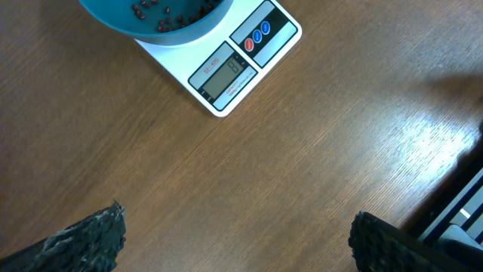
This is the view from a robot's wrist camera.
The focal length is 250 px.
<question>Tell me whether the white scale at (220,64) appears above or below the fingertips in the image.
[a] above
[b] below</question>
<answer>[a]</answer>
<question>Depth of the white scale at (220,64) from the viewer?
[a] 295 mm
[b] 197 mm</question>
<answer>[a]</answer>
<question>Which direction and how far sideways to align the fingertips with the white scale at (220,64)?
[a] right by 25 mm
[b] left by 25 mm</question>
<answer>[b]</answer>
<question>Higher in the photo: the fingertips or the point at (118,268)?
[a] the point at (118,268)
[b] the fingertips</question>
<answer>[b]</answer>
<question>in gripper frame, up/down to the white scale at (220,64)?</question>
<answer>Up by 20 mm.</answer>
